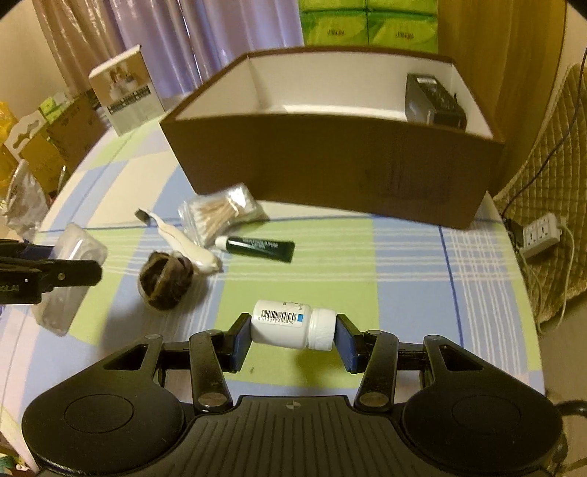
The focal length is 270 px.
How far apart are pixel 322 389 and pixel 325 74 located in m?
0.433

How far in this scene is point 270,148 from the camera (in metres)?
0.252

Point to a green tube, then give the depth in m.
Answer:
(260,248), 0.274 m

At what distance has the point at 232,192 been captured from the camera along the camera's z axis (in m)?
0.296

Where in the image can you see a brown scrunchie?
(164, 279)

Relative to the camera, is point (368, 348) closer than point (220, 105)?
Yes

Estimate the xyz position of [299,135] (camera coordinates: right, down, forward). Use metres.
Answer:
(0.005, -0.090, 0.229)

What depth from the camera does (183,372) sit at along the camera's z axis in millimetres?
211

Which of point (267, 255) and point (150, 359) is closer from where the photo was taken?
point (150, 359)

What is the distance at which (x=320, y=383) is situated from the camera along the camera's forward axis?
0.195m

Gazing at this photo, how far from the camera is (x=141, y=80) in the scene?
1.558ft

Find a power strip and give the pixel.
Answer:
(540, 235)

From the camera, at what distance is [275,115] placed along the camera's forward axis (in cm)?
21.8

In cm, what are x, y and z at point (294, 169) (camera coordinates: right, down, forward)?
(0.1, -6.8, 26.6)

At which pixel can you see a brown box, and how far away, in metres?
[330, 161], 0.244 metres

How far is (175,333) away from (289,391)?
12.3 cm

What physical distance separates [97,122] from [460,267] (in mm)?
1607

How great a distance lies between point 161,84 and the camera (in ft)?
4.297

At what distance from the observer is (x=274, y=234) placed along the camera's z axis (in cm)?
29.3

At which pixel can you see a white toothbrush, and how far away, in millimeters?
[179,242], 289 millimeters

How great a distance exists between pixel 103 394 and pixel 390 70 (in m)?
0.466

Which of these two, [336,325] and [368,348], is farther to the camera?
[336,325]

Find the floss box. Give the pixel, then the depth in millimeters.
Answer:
(77, 246), 163 millimeters
